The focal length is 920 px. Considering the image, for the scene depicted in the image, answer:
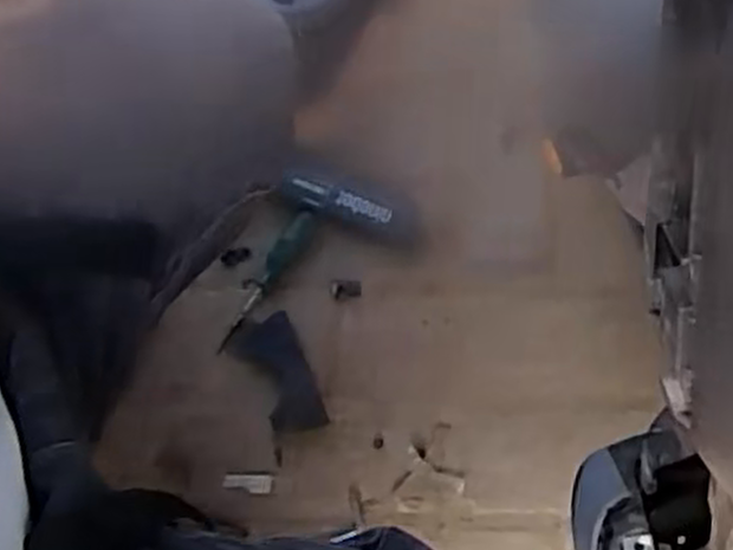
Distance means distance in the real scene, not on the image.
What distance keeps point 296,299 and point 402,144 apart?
174 millimetres

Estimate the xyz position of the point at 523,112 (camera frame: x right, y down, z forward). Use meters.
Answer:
(0.145, -0.150, 0.840)

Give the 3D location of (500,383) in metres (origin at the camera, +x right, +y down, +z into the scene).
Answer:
(0.116, 0.095, 0.792)

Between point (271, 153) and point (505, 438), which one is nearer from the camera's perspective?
point (505, 438)

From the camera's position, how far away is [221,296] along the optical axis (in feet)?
2.758

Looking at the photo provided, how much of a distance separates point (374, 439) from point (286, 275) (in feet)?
0.548

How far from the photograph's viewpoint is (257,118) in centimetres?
87.3

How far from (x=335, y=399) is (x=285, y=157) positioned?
0.228 meters

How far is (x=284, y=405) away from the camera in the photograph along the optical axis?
31.75 inches

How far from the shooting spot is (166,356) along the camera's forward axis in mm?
831

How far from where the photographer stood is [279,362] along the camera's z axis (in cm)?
82.1

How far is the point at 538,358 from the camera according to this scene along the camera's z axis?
2.613 ft

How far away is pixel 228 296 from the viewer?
840mm

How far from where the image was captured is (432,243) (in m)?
0.830

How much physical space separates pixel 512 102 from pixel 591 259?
0.166 metres

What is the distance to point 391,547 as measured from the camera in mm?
473

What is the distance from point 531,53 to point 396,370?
0.320 meters

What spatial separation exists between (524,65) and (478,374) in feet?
0.958

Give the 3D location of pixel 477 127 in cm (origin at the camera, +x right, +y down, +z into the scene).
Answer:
(10.3, -13.8, 85.3)
